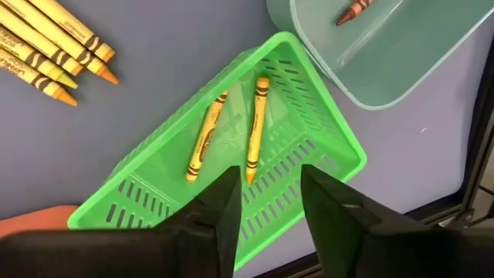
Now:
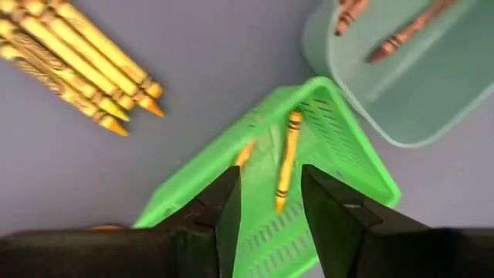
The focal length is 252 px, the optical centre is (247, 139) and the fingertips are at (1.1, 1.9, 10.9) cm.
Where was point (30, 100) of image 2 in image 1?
out of view
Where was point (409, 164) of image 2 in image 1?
[376, 127]
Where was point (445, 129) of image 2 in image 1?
[411, 90]
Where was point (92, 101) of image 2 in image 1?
[29, 64]
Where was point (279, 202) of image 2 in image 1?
[250, 174]
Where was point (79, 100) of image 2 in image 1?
[13, 63]
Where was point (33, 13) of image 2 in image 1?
out of view
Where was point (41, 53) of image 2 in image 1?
out of view
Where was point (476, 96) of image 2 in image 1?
[444, 54]
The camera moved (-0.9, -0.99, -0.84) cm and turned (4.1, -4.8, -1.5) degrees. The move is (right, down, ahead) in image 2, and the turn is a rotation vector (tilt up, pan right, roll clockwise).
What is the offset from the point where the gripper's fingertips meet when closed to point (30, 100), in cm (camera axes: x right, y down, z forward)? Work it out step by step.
Match in image 1: out of view, so can't triangulate
Depth: about 15.5 cm
Right of the camera: about -13.6 cm
Down from the camera: about -2.4 cm
From the fingertips = (right, down, depth) - fingertips = (-13.6, -2.4, 15.5) - (1.1, 1.9, 10.9) = (-14.7, -4.3, 4.6) cm
Between the fingers? no
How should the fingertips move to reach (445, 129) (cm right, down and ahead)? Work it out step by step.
Match in image 1: (411, 90)
Lens distortion: small
Without the rotation = (411, 90) rotated by (-4.1, 4.8, 1.5) degrees = (442, 111)
Parallax in y = 111 - 129 = -18 px
Pixels from centre = 111 - 139 = -28 px
Depth = (focal length * move down - pixels from centre * move ahead) / parallax = (252 * (-0.99) - (-28) * (-0.84)) / (-18) = (-249.48 - 23.52) / (-18) = -273 / (-18) = 15.2 cm
Right of the camera = (x - centre x) * depth / focal length = (445 - 247) * 15.2 / 252 = 11.9 cm
Down from the camera = (y - centre y) * depth / focal length = (129 - 139) * 15.2 / 252 = -0.6 cm
From the fingertips = (right, down, depth) - fingertips = (11.9, -0.6, 15.2) - (1.1, 1.9, 10.9) = (10.8, -2.5, 4.3) cm
Between the fingers? no
